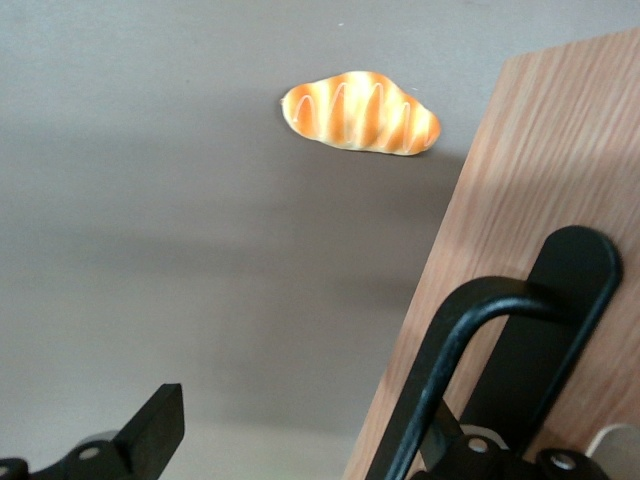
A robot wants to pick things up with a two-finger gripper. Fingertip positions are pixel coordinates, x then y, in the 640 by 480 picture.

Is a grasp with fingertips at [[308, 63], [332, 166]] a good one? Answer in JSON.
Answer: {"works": true}

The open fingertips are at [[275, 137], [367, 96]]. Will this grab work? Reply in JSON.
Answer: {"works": false, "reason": "finger_hits_object"}

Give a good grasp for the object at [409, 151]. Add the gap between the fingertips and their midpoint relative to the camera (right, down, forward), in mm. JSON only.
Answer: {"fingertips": [[355, 161], [369, 59]], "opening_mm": 83, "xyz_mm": [33, -114, 332]}

